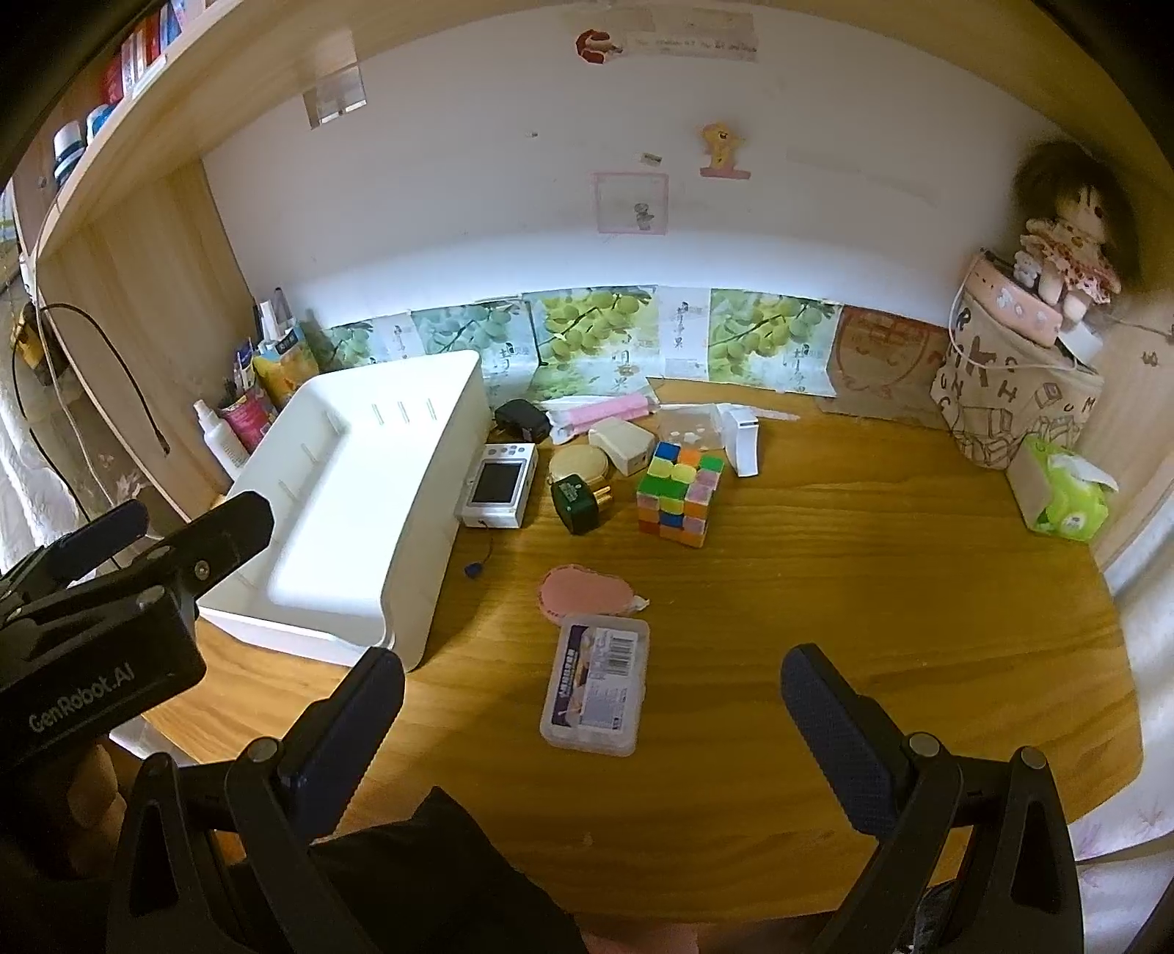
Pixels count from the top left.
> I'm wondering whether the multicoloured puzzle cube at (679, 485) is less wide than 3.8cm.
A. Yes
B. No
B
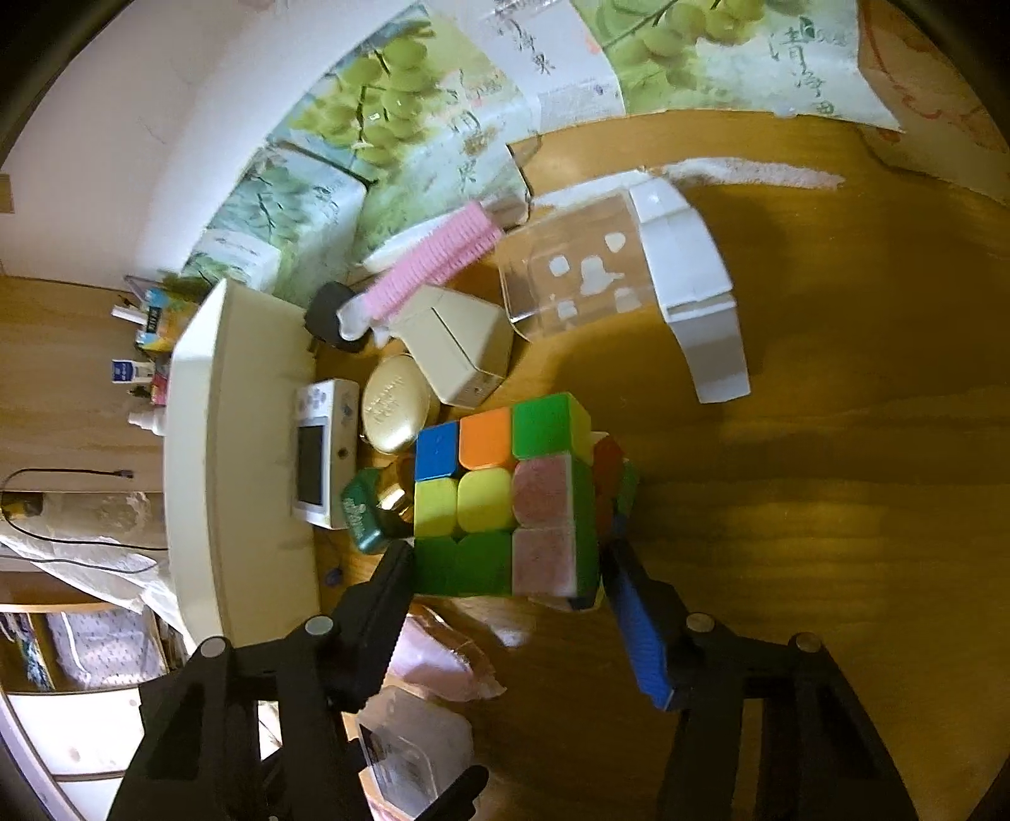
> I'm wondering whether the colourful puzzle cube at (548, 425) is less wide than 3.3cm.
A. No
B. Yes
B
